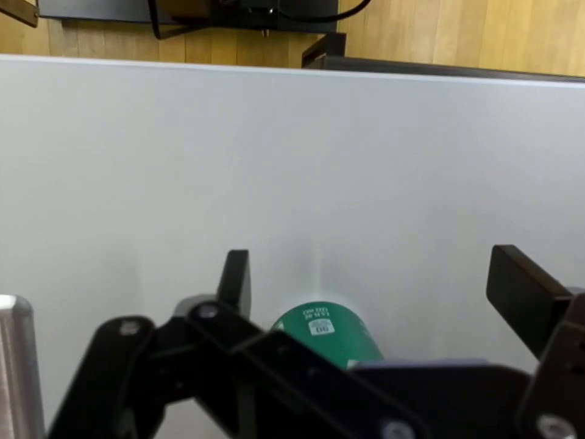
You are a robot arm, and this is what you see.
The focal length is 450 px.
Question: Estimate the camera's range to the spot at x=241, y=299. In cm, please. Format: JSON
Answer: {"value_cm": 12.8}

Question: Estimate the camera's range to the spot at x=573, y=167. In cm, please. Format: JSON
Answer: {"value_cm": 23.8}

Question: Estimate the camera's range to the smooth metal can at x=339, y=338. In cm, please. Format: JSON
Answer: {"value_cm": 19.0}

Question: Estimate the camera's range to the spot at x=319, y=409. In cm, please. Format: JSON
Answer: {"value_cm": 7.6}

